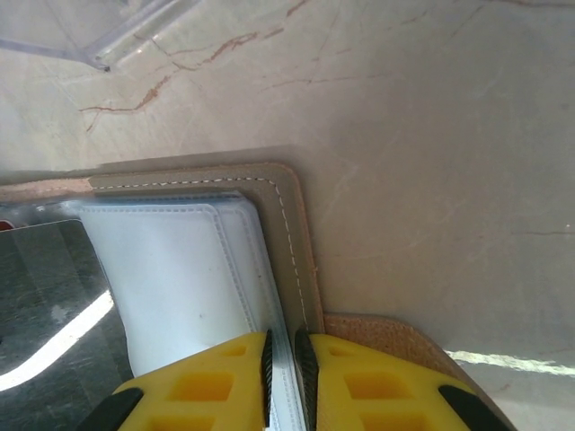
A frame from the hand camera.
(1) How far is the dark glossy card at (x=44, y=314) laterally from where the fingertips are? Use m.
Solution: 0.076 meters to the left
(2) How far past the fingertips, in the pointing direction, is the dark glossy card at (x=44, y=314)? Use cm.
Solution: 1.6 centimeters
